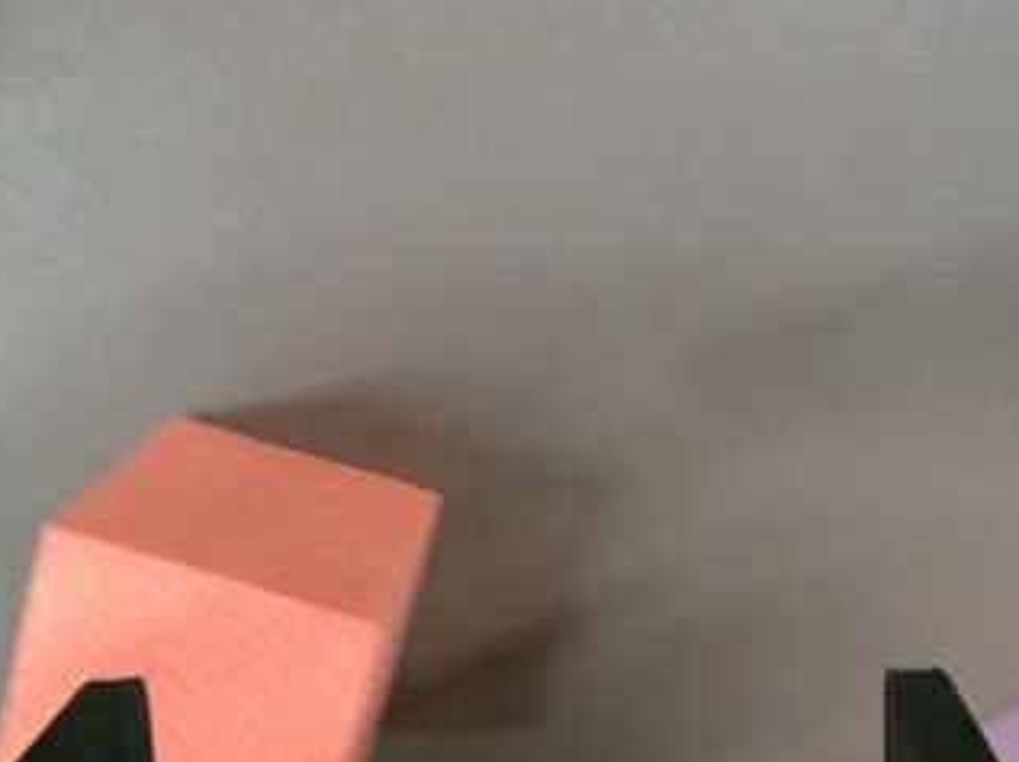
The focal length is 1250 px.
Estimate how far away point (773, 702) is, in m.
0.27
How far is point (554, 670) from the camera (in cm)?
27.0
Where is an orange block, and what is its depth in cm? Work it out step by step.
Position in the image: (236, 570)
Edges: (27, 608), (378, 712)
Apparent size = √((378 − 27)² + (712 − 608)²) = 366 px
Real size ≈ 6.2 cm
Distance from the camera = focal length × real size ÷ apparent size = 1250 × 6.2 ÷ 366 = 21.2 cm
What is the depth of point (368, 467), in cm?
26.6
